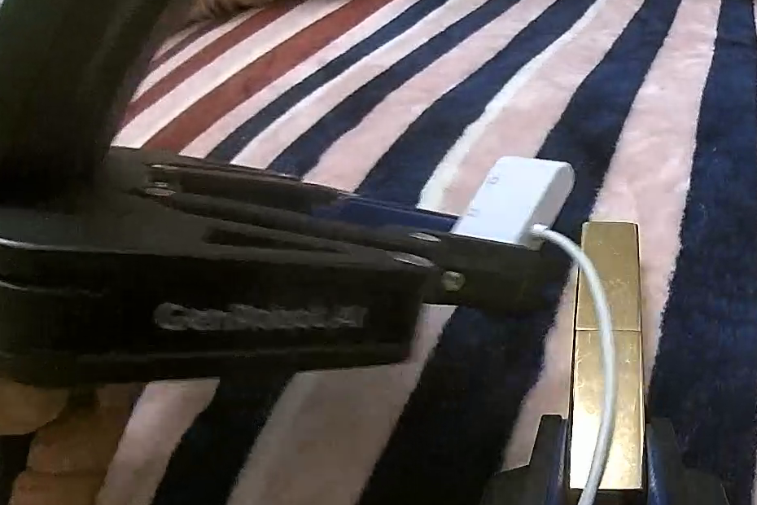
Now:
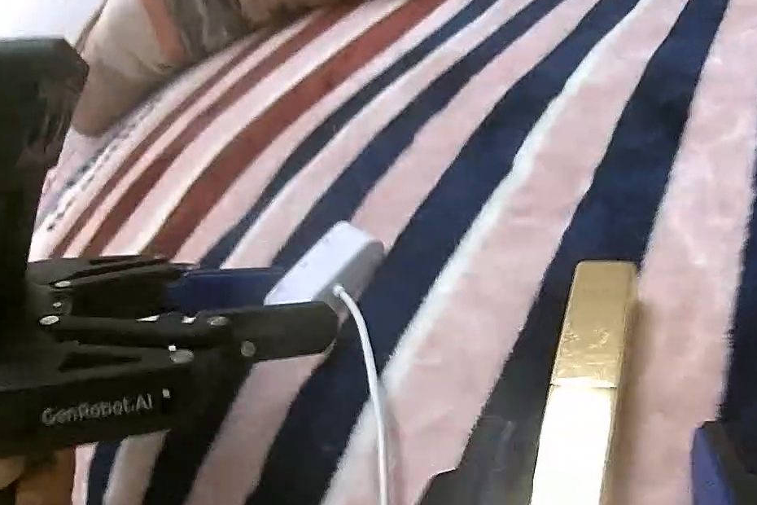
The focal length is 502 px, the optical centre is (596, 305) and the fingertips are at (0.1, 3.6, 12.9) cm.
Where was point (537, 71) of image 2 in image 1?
[459, 91]
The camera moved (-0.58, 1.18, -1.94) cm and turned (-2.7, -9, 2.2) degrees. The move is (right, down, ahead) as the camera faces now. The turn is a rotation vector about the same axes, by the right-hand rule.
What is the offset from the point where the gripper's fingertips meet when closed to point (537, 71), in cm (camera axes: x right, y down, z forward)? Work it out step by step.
In image 1: (459, 91)
Lens distortion: too large to triangulate
Estimated depth ≈ 27.5 cm
Right of the camera ≈ -3.5 cm
Down from the camera ≈ -14.0 cm
Offset = (right, down, depth) - fingertips = (-3.5, -14.0, 27.5) - (0.1, 3.6, 12.9) = (-3.6, -17.6, 14.6) cm
Between the fingers? no
